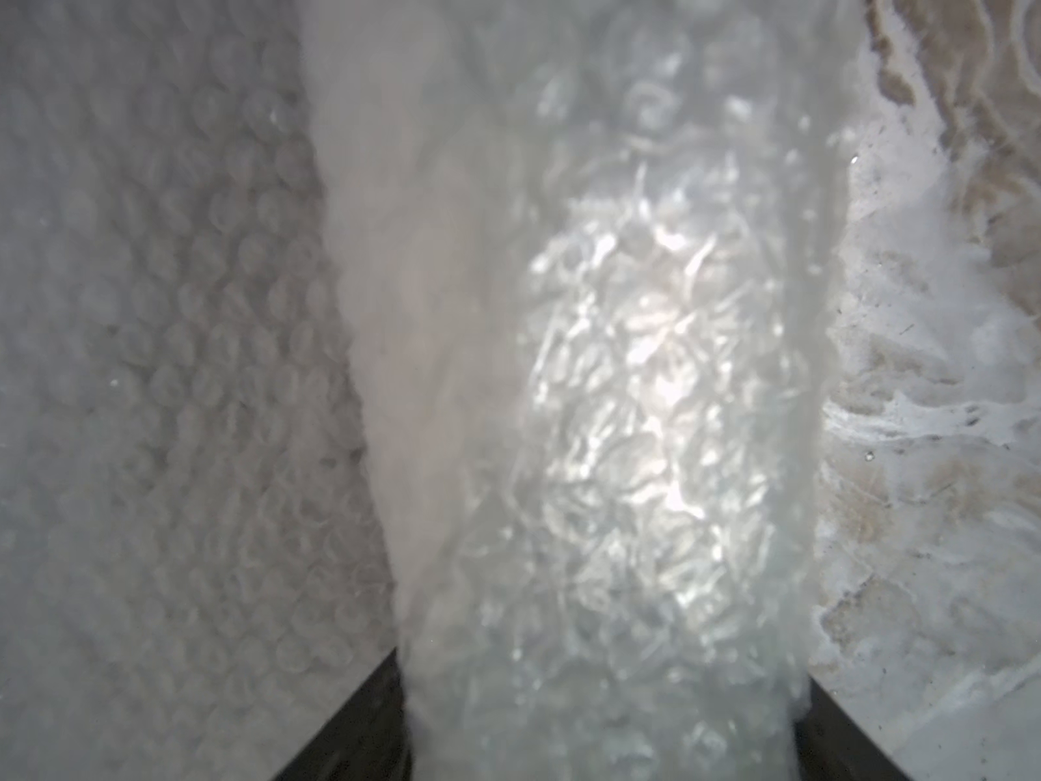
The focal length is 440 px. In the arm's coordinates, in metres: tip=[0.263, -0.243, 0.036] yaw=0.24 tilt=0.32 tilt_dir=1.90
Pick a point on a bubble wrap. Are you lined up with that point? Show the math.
Bubble wrap: at (179, 578)
Where the gripper would land: (585, 585)
Error right in the image ≈ -0.113 m
Error up in the image ≈ 0.001 m
Image right, in the arm's axes = (cos(yaw), sin(yaw)) = (cos(0.24), sin(0.24)) = (0.971, 0.238)
Image up, in the arm's axes = (-sin(yaw), cos(yaw)) = (-0.238, 0.971)
Move = error right · image right + error up · image up = -0.113 · (0.971, 0.238) + 0.001 · (-0.238, 0.971) = (-0.110, -0.026) m
New position = tip + move = (0.263, -0.243) + (-0.110, -0.026) = (0.153, -0.269) m
Distance to move = √((-0.110)² + (-0.026)²) = 0.113 m
Lined up (within 0.02 m)? 0.113 ≥ 0.02, so no
